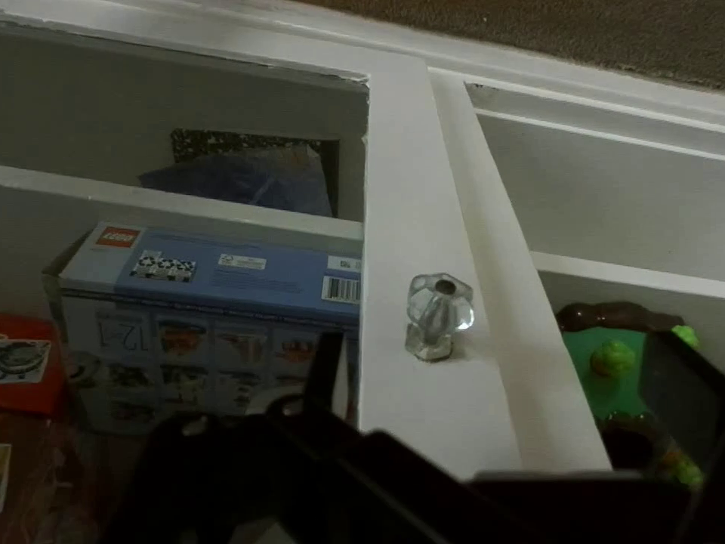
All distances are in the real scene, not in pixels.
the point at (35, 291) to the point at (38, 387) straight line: 8 centimetres
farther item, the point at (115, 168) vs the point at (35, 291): The point at (115, 168)
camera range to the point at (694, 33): 65 centimetres
